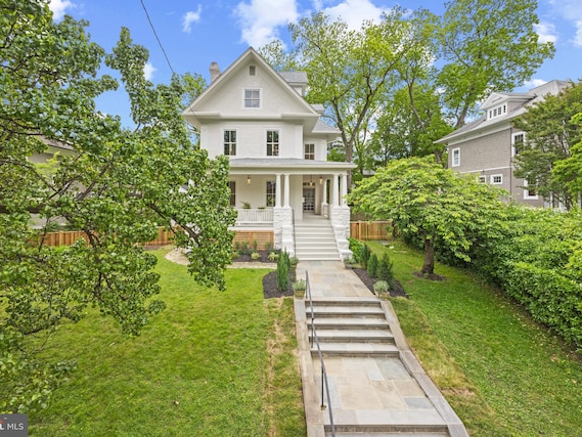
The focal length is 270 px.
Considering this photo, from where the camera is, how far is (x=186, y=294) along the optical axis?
26.7 ft

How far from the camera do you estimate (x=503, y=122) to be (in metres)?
19.2

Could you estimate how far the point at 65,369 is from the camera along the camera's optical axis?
3.30 m

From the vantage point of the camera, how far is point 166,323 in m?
6.64

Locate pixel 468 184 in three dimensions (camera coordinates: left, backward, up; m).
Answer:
(-5.54, -8.60, 1.05)

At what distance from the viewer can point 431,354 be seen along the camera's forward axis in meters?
5.78

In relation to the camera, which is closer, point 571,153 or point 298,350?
point 298,350

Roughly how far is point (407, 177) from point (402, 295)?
3.54 metres

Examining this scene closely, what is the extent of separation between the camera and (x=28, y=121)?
2510 millimetres

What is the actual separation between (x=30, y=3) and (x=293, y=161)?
38.2 feet

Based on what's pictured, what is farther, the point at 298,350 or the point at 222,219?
the point at 298,350

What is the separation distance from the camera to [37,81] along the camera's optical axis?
3.62m

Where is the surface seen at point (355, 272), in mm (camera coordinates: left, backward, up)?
(-2304, -9815, -1959)

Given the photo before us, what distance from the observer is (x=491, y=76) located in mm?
24185

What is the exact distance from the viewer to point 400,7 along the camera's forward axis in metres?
20.4

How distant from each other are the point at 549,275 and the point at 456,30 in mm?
27224

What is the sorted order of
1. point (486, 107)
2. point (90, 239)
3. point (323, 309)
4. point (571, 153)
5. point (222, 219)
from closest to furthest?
1. point (90, 239)
2. point (222, 219)
3. point (323, 309)
4. point (571, 153)
5. point (486, 107)

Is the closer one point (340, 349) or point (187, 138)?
point (187, 138)

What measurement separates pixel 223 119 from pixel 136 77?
1076cm

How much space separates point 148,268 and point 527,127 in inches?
781

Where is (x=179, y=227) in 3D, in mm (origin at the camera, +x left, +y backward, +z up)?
(2067, -4927, -171)

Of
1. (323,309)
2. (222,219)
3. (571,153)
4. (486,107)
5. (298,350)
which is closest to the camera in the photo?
(222,219)

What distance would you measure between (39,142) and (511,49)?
32.2 m
